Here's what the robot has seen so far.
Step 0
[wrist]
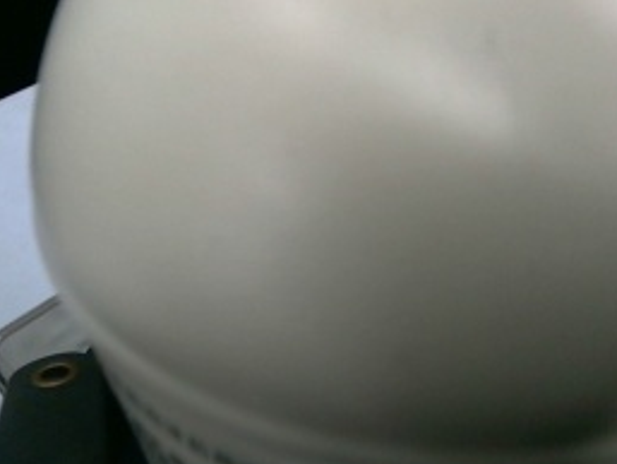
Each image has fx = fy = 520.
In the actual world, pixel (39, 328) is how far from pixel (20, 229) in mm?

Roughly 143 millimeters

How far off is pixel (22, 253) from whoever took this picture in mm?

Roughly 281 millimeters

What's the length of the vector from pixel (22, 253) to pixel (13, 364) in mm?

Roughly 134 millimeters

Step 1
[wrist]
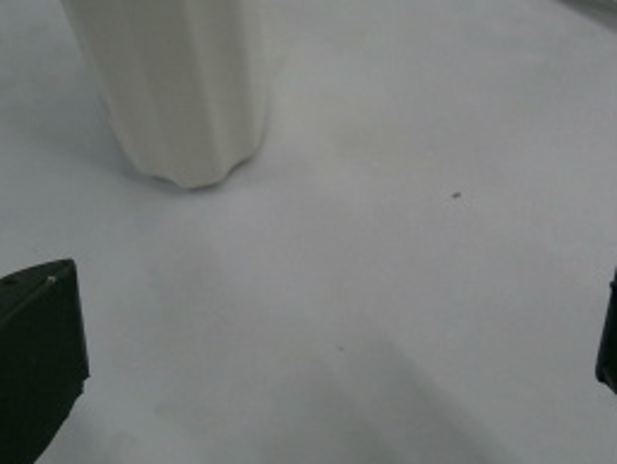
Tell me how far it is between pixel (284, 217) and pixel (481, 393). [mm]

Roughly 76 millimeters

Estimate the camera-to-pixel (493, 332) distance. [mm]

Roughly 146 millimeters

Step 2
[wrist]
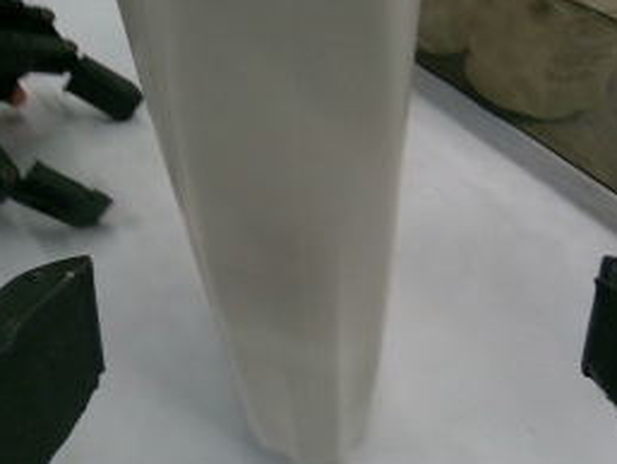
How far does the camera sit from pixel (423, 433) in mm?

Roughly 192 millimeters

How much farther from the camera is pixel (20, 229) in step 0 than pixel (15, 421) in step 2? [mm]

229 millimeters

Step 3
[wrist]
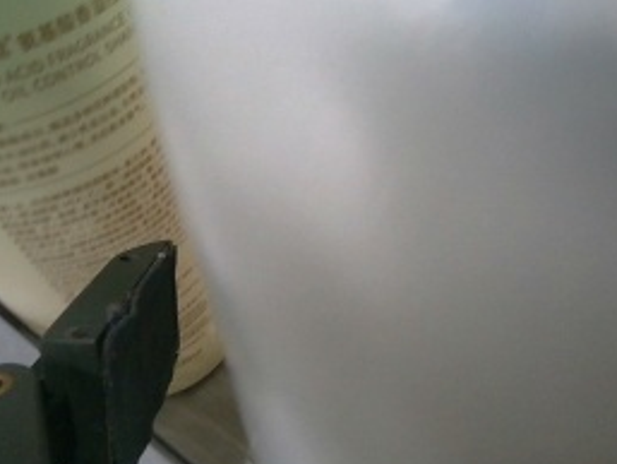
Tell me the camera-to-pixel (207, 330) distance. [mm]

Roughly 193 millimeters

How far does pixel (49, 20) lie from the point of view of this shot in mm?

Roughly 82 millimeters

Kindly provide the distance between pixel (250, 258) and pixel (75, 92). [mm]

Roughly 90 millimeters

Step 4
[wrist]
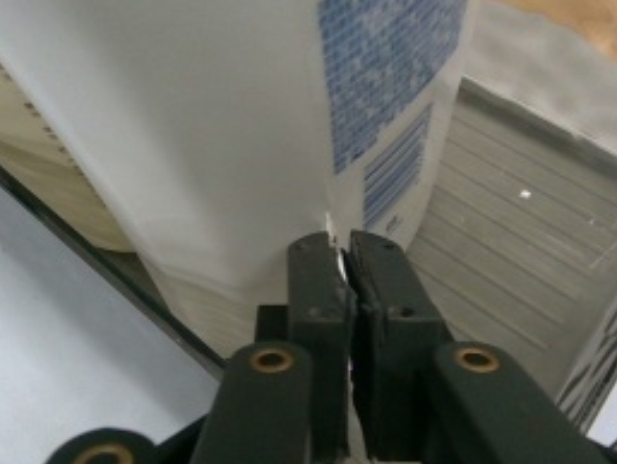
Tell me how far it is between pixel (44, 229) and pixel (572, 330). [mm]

Roughly 187 millimeters

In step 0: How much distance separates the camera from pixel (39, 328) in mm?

Roughly 174 millimeters

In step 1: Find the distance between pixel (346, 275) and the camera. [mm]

Roughly 155 millimeters

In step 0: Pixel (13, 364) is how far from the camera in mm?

Roughly 166 millimeters

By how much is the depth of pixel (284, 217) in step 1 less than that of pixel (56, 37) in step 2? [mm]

118 millimeters

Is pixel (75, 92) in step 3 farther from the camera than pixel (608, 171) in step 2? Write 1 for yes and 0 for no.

0

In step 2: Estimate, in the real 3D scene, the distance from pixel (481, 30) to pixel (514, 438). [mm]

Roughly 203 millimeters

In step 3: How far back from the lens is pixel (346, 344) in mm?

Roughly 166 millimeters

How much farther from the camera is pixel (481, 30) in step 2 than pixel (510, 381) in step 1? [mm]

141 millimeters

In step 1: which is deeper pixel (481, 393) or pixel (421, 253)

Pixel (421, 253)

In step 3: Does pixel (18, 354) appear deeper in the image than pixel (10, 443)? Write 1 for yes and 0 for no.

1

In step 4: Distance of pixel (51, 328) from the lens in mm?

Roughly 175 millimeters

